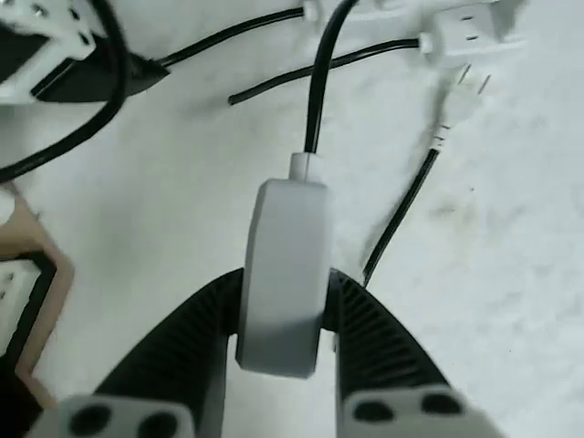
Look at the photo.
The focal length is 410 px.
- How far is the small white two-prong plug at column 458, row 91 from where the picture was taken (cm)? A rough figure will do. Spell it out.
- Twenty-four centimetres
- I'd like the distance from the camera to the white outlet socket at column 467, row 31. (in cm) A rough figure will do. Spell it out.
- Twenty-four centimetres
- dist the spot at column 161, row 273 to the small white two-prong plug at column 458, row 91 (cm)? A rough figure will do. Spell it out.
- Twenty centimetres
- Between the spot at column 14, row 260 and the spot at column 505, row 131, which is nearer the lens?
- The spot at column 14, row 260
